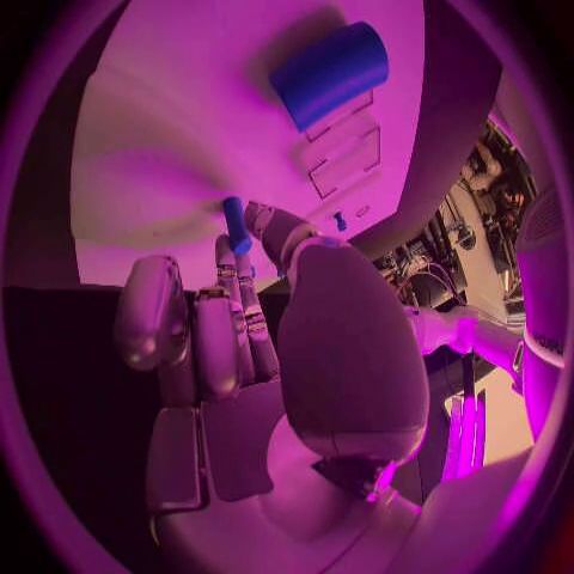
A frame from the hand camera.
What's the distance from my viewpoint to the board at (181, 133), in cm?
Answer: 6.8 centimeters.
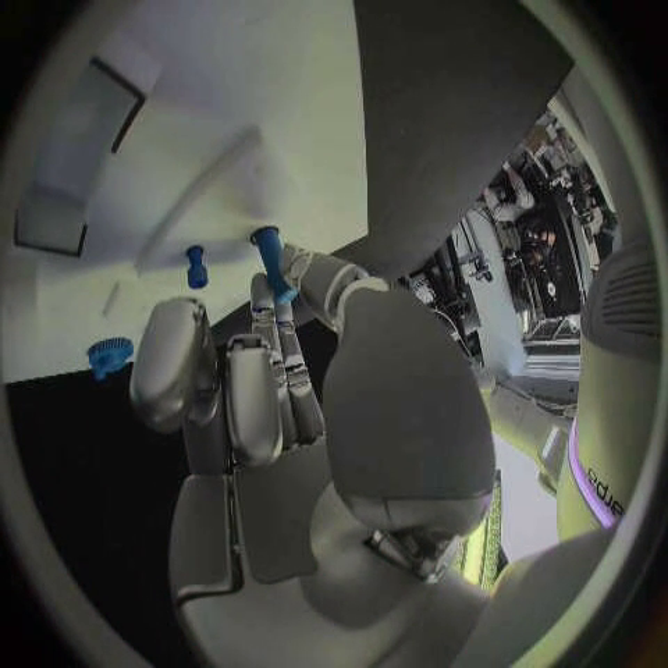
What's the distance from my viewpoint to the point at (451, 157), in cm?
Answer: 12.0 centimeters.
